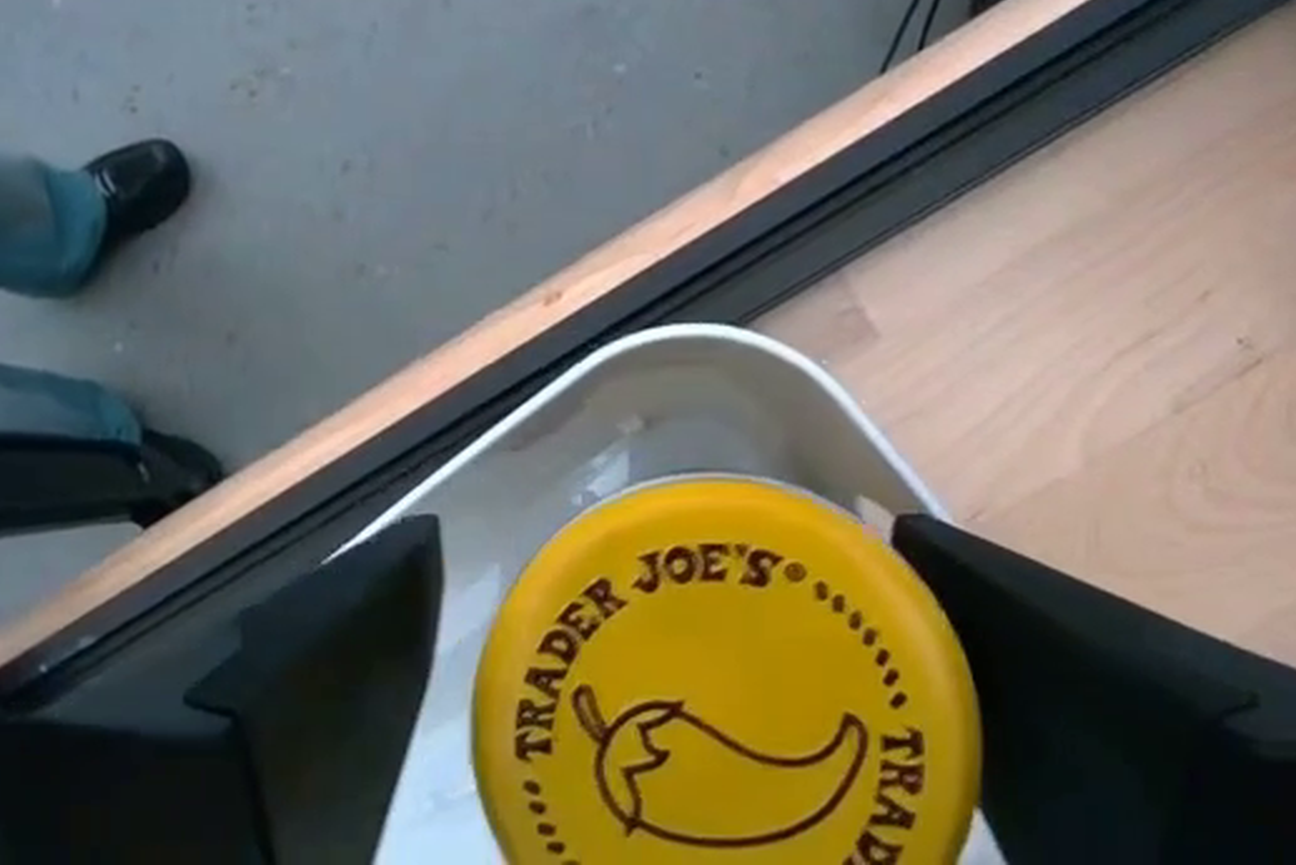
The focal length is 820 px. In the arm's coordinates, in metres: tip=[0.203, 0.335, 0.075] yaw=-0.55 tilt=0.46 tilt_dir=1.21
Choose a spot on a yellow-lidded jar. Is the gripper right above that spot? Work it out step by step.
Yellow-lidded jar: pixel (723, 673)
Going straight down, the gripper lands at: (663, 563)
Gap right in the picture ≈ 0.005 m
Gap up in the picture ≈ -0.009 m
Picture right, in the arm's axes = (cos(yaw), sin(yaw)) = (cos(-0.55), sin(-0.55)) = (0.853, -0.523)
Picture up, in the arm's axes = (-sin(yaw), cos(yaw)) = (0.523, 0.853)
Move = gap right × picture right + gap up × picture up = 0.005 × (0.853, -0.523) + (-0.009) × (0.523, 0.853) = (0.000, -0.010) m
Goal = tip + move = (0.203, 0.335) + (0.000, -0.010) = (0.203, 0.325) m
Length of the move = √(0.000² + (-0.010)²) = 0.010 m
Lined up (within 0.02 m)? 0.010 < 0.02, so yes
